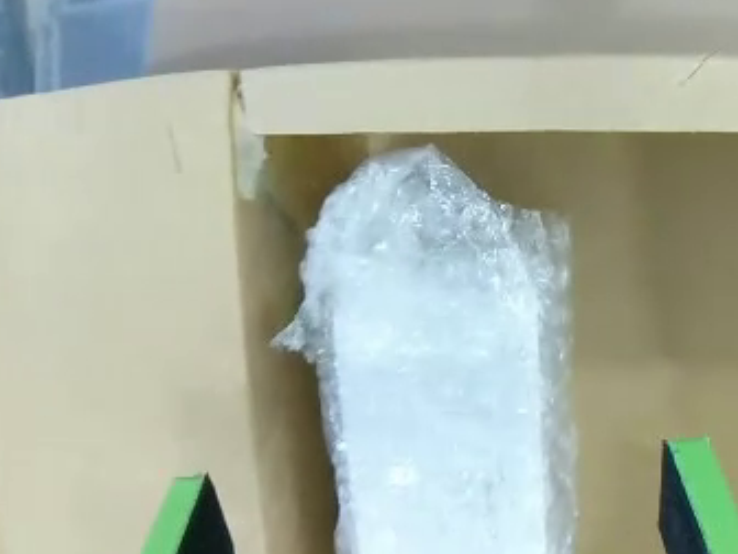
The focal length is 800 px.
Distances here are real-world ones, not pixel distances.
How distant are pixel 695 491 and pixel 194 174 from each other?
0.124 metres

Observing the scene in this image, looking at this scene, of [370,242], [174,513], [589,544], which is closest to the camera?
[174,513]

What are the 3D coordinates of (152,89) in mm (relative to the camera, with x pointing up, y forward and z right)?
(44, 182, -52)

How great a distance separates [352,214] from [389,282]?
16 mm

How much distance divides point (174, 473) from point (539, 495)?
9.3 centimetres

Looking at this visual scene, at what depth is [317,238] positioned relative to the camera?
172 mm

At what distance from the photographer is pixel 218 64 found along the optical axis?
0.260 metres

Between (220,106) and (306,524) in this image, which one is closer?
(220,106)

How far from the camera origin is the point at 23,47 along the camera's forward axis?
131.1 centimetres

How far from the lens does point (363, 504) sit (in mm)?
185

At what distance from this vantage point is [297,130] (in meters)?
0.160

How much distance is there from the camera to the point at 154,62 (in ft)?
0.877

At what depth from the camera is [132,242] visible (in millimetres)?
193

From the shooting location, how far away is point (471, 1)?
9.10 inches

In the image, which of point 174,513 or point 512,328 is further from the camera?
point 512,328

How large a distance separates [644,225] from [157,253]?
13.9cm

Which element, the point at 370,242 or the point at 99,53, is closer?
the point at 370,242

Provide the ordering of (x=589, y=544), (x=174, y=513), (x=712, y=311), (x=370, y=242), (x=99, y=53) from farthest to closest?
(x=99, y=53) → (x=589, y=544) → (x=712, y=311) → (x=370, y=242) → (x=174, y=513)

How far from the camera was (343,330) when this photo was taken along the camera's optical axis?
0.176 m

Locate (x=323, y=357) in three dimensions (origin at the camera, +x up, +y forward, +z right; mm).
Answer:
(-18, 181, -10)

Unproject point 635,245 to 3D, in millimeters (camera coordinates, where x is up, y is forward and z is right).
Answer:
(9, 229, 79)

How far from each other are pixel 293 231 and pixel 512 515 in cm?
8.7

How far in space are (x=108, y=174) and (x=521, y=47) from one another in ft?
0.408
